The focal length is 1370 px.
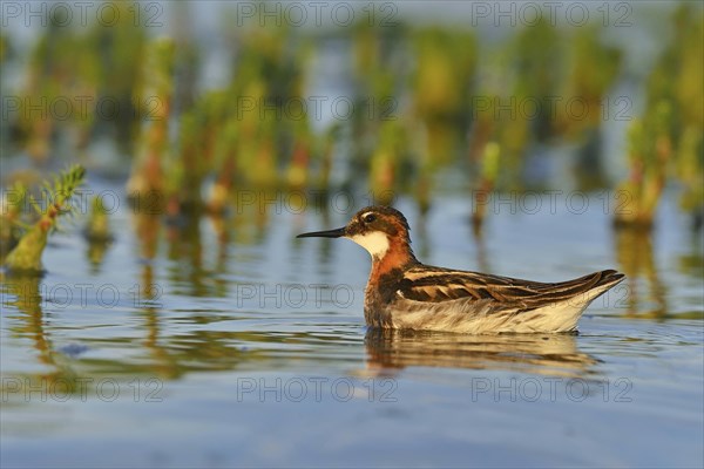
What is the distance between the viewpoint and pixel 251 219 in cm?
1680

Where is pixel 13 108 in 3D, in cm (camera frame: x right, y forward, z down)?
(-566, 2294, -211)

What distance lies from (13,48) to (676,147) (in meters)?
10.4

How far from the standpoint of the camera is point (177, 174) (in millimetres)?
15766

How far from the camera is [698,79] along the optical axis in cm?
2472

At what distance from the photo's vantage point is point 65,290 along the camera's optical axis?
37.0 feet

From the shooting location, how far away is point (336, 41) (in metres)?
43.8

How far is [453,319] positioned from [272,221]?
6.91m

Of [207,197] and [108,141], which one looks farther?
[108,141]

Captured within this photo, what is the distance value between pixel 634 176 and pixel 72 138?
11.3 meters

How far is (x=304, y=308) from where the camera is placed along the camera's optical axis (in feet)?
36.1

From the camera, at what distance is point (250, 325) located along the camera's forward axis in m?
10.0

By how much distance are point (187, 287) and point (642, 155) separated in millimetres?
6860

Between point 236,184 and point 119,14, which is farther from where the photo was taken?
point 119,14

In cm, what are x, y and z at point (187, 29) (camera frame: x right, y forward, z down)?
(-318, 2647, -395)

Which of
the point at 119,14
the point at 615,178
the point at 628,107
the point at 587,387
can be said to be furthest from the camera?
the point at 628,107

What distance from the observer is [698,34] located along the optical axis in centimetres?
2550

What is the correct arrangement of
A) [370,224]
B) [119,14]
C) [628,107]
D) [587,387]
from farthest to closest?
[628,107] → [119,14] → [370,224] → [587,387]

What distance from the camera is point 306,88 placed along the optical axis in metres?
24.2

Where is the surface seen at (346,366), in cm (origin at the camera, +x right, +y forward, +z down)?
(-3, 841, 81)

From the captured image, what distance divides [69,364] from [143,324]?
5.46 feet

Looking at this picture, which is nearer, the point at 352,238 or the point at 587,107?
the point at 352,238

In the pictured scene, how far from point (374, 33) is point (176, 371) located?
2454cm
